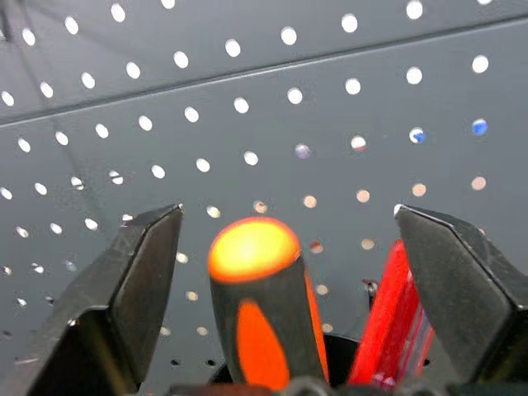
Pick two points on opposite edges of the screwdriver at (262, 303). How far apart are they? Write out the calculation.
Actual size ~ 3.4 cm
Opposite edges: (214, 313), (314, 294)
Size in the image = sqrt((314 - 214)**2 + (313 - 294)**2) = 102 px
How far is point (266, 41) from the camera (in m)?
0.15
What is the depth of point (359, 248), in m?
0.17
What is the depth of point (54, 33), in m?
0.17
